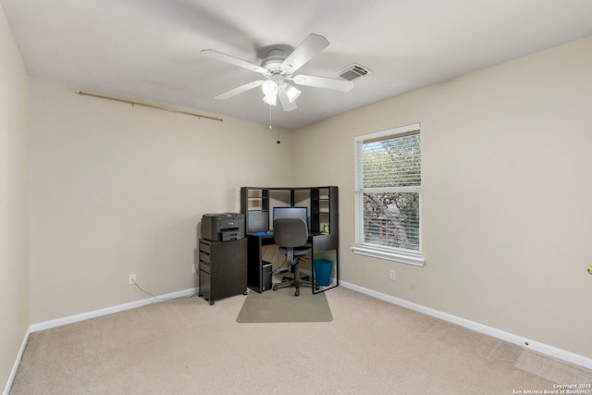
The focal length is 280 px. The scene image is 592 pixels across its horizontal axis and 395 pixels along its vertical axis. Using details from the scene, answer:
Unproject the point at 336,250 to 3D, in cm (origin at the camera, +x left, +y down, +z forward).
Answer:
(-57, 75, 402)

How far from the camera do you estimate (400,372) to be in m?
2.04

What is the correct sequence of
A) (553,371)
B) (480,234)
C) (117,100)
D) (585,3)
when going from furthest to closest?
(117,100), (480,234), (553,371), (585,3)

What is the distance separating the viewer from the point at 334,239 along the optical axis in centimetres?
397

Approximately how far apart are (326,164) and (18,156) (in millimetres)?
3316

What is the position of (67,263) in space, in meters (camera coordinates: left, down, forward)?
(2.30, 0.66, 2.85)

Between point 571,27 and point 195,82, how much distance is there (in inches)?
120

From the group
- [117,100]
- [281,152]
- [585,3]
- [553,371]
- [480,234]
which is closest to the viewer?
[585,3]

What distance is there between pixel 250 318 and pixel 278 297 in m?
0.66

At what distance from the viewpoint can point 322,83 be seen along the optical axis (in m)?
2.30

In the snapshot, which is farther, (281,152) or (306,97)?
(281,152)

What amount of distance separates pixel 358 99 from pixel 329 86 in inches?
46.1

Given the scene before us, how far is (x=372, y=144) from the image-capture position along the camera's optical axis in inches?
145

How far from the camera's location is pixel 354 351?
7.62ft

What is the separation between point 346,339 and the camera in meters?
2.50

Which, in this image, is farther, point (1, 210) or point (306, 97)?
point (306, 97)

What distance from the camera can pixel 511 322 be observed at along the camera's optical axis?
244cm

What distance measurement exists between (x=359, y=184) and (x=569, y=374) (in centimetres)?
254

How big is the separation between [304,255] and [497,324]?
87.5 inches

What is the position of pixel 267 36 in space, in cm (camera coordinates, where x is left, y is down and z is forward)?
(20, -116, 204)

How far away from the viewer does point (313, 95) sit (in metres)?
3.25

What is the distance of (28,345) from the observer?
241 centimetres

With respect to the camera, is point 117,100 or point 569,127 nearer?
point 569,127
